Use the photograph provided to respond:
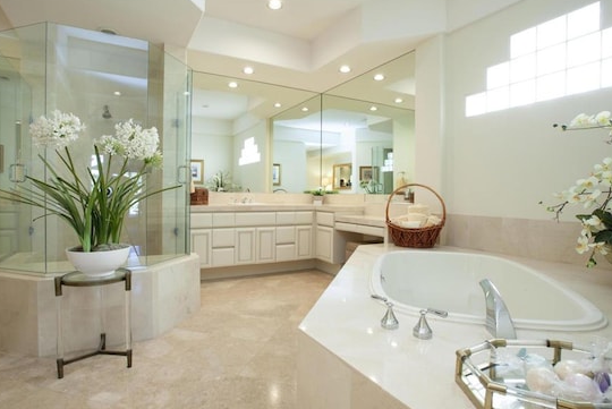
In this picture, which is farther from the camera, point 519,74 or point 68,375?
point 519,74

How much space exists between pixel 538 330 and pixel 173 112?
2844mm

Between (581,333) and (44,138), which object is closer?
(581,333)

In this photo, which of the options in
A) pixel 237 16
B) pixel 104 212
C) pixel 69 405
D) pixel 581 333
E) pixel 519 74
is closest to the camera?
pixel 581 333

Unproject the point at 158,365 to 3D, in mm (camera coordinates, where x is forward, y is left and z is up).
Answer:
(1697, 805, -870)

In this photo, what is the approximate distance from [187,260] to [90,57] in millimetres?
1937

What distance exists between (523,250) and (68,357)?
293cm

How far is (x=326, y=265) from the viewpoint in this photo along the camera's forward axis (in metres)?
3.88

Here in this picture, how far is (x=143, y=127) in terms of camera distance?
268 centimetres

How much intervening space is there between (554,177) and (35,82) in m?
3.76

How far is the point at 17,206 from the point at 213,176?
1847 millimetres

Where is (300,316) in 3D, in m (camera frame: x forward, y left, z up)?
(2.46, 0.05, -0.86)

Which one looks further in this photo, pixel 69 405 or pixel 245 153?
pixel 245 153

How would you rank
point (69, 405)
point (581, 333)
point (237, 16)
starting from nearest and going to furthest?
point (581, 333) < point (69, 405) < point (237, 16)

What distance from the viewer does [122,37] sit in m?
2.57

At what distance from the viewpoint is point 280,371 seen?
169 cm

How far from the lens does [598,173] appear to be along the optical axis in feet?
4.84

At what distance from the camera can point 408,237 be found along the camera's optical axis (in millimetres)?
2453

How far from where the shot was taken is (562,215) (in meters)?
2.08

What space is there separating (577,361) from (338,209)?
9.27 ft

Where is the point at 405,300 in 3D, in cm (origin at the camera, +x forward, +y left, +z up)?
(206, -62, -61)

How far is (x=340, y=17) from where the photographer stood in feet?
9.76

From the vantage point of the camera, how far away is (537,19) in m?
2.15
